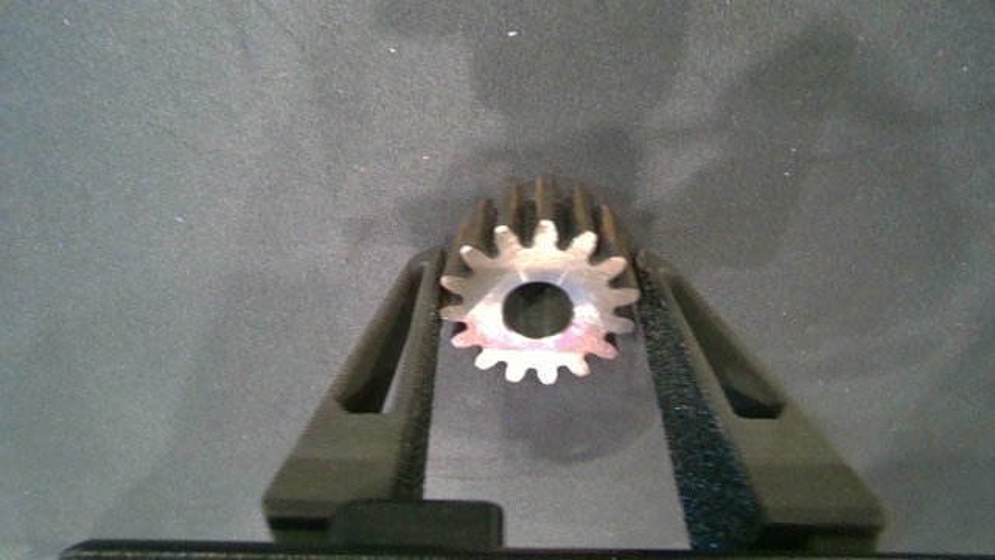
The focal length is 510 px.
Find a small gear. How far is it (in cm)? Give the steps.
Position in the image: (537, 271)
Edges: (460, 301), (633, 301)
Size in pixels = 633 − 460 = 173 px
Real size ≈ 3.8 cm
Distance from the camera = focal length × real size ÷ size in pixels = 510 × 3.8 ÷ 173 = 11.2 cm
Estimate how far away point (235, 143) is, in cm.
11.4
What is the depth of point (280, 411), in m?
0.163
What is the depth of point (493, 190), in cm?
11.7
